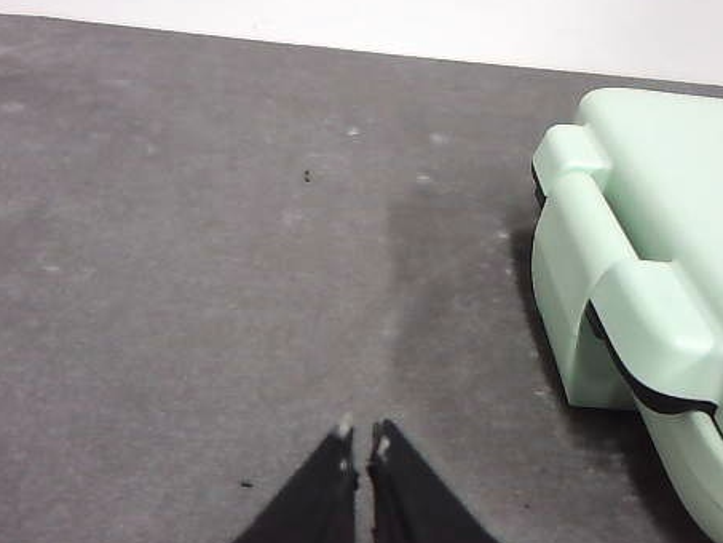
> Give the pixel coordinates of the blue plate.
Can't see any blue plate
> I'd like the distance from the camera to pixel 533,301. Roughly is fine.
~37 cm
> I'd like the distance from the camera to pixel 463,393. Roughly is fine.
~31 cm
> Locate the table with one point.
131,256
